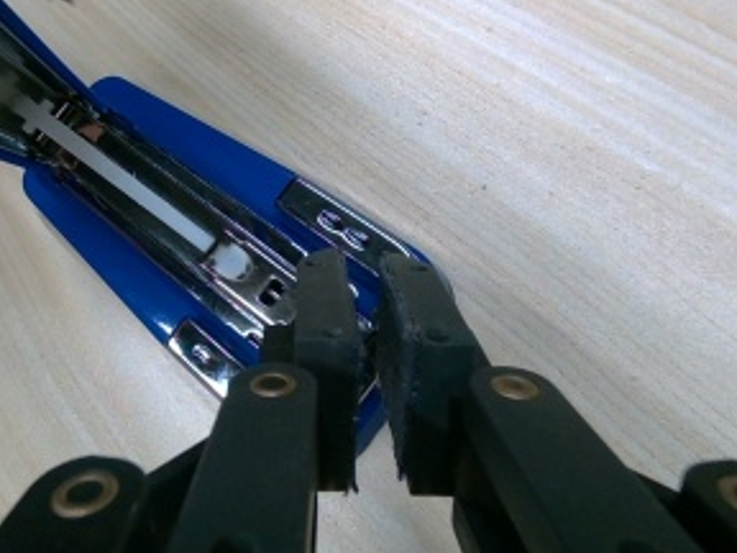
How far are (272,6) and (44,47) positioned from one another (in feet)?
0.241

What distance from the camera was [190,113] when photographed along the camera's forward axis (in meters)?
0.173

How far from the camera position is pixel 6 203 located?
0.588 feet

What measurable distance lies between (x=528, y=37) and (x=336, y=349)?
12.2cm

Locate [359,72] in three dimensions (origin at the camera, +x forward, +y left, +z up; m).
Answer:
(0.164, 0.003, 0.060)

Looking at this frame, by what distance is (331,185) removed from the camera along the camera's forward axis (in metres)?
0.155

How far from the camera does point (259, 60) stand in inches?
6.80

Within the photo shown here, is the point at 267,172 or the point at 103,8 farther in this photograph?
the point at 103,8

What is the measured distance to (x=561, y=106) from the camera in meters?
0.148

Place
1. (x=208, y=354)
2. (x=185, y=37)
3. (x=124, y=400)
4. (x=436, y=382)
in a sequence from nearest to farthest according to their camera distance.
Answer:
1. (x=436, y=382)
2. (x=208, y=354)
3. (x=124, y=400)
4. (x=185, y=37)

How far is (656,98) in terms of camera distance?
0.143 meters

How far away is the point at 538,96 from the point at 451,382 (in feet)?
0.346

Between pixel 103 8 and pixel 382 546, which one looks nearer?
pixel 382 546

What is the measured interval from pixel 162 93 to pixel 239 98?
29 mm

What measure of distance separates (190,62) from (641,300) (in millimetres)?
150

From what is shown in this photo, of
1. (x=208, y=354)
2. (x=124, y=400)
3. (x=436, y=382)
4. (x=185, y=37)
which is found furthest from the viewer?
(x=185, y=37)

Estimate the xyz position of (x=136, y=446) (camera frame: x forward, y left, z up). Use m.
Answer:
(0.145, 0.063, -0.046)

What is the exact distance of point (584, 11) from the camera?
0.154 meters

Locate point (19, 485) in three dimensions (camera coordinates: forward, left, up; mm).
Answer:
(149, 99, -59)

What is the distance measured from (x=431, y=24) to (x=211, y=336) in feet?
0.359

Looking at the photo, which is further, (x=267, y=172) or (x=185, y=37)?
(x=185, y=37)

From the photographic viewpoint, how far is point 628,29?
5.90 inches

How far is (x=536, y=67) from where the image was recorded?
0.499 ft
